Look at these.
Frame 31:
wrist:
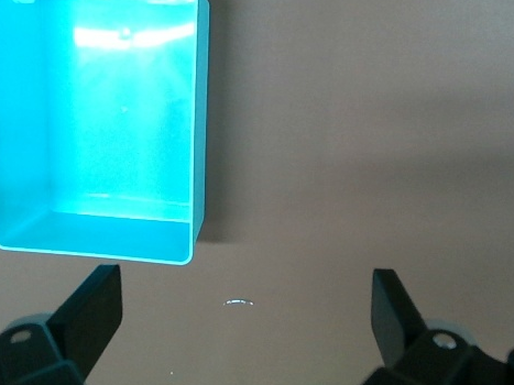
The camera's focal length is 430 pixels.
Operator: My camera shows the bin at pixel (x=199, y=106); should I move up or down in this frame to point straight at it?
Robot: up
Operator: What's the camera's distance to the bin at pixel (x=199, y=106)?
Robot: 51.1 cm
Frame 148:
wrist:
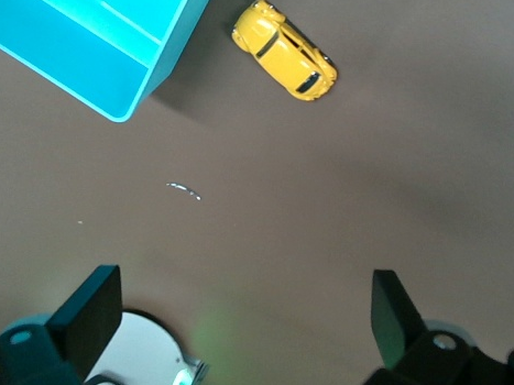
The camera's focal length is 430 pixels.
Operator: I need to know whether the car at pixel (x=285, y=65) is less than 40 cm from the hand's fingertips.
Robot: yep
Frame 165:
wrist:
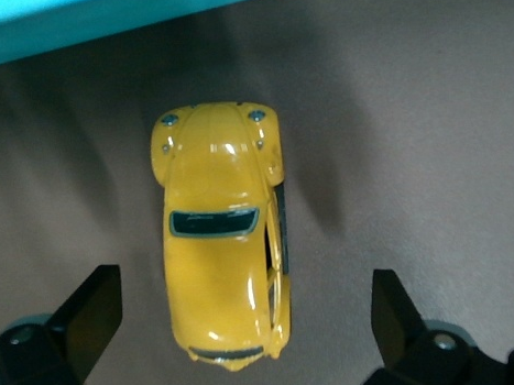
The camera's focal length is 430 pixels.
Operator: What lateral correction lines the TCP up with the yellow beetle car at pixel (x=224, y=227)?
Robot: left: 0.6 cm
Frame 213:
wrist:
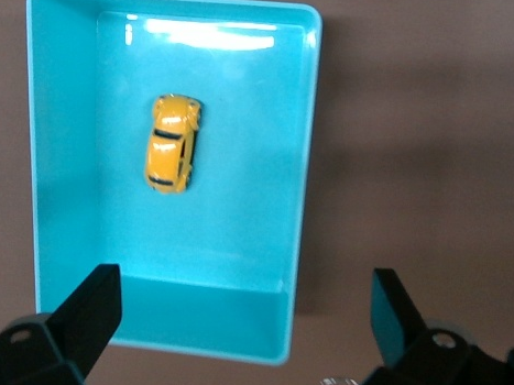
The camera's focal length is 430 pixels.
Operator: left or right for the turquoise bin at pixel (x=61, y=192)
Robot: left
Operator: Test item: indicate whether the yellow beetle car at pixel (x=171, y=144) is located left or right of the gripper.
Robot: left
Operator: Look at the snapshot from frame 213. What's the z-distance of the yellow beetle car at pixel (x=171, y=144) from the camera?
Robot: 42.9 cm
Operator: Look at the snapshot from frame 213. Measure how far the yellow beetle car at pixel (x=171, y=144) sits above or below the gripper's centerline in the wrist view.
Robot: up: 2.5 cm
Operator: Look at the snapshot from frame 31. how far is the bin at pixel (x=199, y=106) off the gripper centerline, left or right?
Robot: left: 7.9 cm
